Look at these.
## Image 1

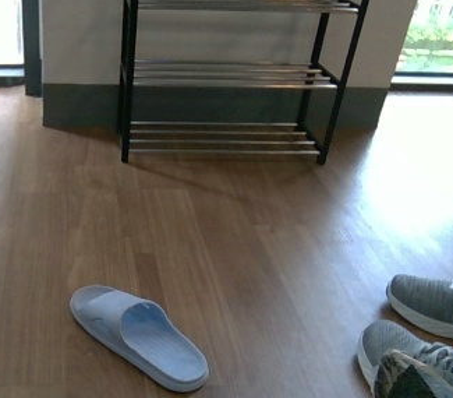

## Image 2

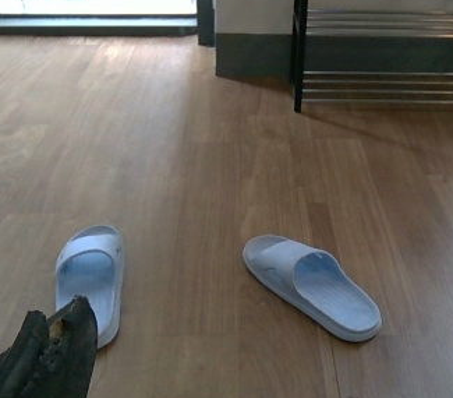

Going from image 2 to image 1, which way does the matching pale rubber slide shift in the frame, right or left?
Left
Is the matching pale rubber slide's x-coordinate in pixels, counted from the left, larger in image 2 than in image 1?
Yes
